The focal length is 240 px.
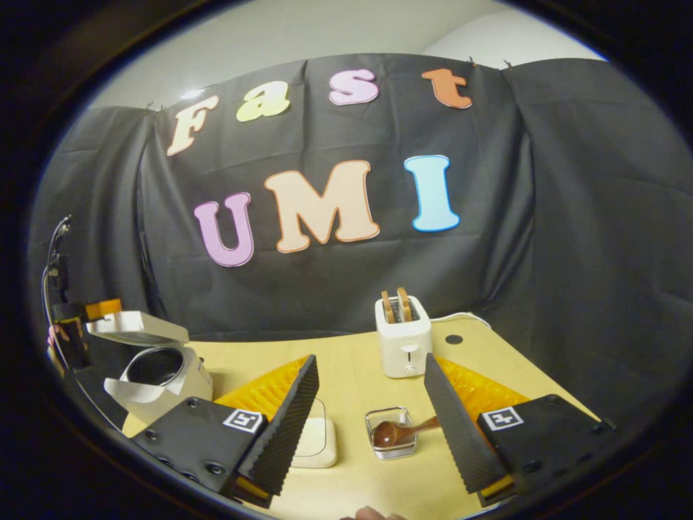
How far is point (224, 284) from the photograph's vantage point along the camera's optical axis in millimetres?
852

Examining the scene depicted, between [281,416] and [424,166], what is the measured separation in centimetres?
87.4

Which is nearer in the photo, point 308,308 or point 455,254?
point 455,254

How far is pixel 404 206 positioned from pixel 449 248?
0.752 feet

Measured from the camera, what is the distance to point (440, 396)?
0.097m

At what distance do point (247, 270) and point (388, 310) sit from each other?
1.864 ft

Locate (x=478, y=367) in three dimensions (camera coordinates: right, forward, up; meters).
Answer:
(0.336, 0.476, -0.322)

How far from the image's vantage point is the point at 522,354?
75.0 cm

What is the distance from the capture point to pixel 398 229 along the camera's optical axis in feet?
2.598

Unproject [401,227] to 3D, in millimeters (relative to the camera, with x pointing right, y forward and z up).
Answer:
(188, 790, 128)

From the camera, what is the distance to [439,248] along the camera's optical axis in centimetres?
77.1

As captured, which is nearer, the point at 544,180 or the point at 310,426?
the point at 310,426

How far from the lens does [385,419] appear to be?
12.61 inches

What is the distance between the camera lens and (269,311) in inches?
34.25

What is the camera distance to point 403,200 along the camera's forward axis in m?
0.778

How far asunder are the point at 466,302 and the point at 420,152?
66.6 cm

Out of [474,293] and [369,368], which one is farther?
[474,293]
